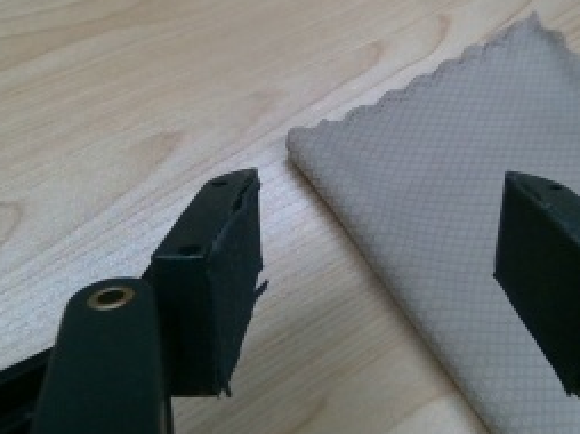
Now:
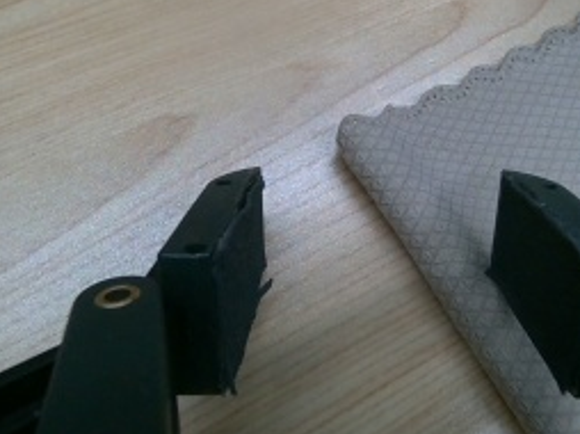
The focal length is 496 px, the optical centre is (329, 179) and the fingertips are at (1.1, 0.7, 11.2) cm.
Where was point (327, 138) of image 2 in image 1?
[280, 145]
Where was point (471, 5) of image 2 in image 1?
[386, 45]
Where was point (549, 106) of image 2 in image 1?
[445, 118]
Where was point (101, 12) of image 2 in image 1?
[108, 59]
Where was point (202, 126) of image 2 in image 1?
[188, 140]
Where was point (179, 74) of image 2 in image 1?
[169, 102]
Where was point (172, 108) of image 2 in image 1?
[165, 128]
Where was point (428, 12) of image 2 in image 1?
[353, 51]
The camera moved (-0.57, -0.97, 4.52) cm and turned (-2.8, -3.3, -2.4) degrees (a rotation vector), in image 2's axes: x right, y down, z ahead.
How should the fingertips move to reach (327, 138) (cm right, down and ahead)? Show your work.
Match in image 1: (280, 145)
Lens distortion: small
Corrected for the turn = (280, 145) rotated by (2.8, 3.3, 2.4) degrees = (311, 119)
Disparity in y = 119 - 138 = -19 px
Pixels from centre = 119 - 179 = -60 px
Depth = (focal length * move down - pixels from centre * move ahead) / disparity = (496 * (-0.97) - (-60) * 4.52) / (-19) = (-481.12 - (-271.2)) / (-19) = -209.92 / (-19) = 11.0 cm
Right of the camera = (x - centre x) * depth / focal length = (327 - 329) * 11.0 / 496 = 0.0 cm
Down from the camera = (y - centre y) * depth / focal length = (138 - 179) * 11.0 / 496 = -0.9 cm
Offset = (right, down, depth) - fingertips = (0.0, -0.9, 11.0) - (1.1, 0.7, 11.2) = (-1.1, -1.6, -0.2) cm
Is that point where the fingertips would close? maybe
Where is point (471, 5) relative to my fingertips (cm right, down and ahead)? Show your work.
Match in image 1: (386, 45)
Lens distortion: small
Corrected for the turn = (386, 45) rotated by (2.8, 3.3, 2.4) degrees = (422, 21)
Disparity in x = 422 - 471 = -49 px
Pixels from centre = 422 - 329 = 93 px
Depth = (focal length * move right - pixels from centre * move ahead) / disparity = (496 * (-0.57) - 93 * 4.52) / (-49) = (-282.72 - 420.36) / (-49) = -703.08 / (-49) = 14.3 cm
Right of the camera = (x - centre x) * depth / focal length = (471 - 329) * 14.3 / 496 = 4.1 cm
Down from the camera = (y - centre y) * depth / focal length = (5 - 179) * 14.3 / 496 = -5.0 cm
Offset = (right, down, depth) - fingertips = (4.1, -5.0, 14.3) - (1.1, 0.7, 11.2) = (3.0, -5.7, 3.1) cm
Is that point where the fingertips would close? no
